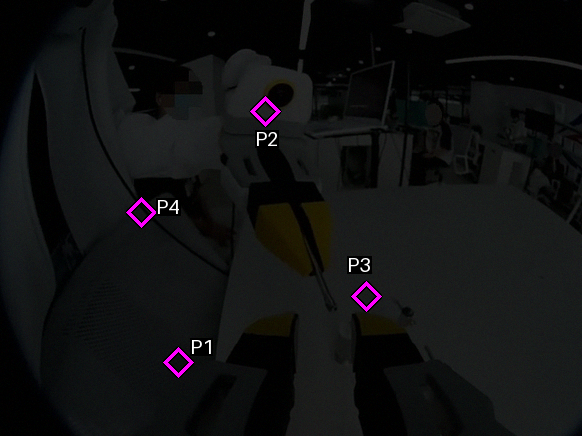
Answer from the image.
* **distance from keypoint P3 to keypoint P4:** 13 inches
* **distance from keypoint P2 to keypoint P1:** 11 inches
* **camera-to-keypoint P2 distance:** 6 inches
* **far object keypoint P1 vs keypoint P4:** keypoint P4
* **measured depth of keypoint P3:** 10 inches
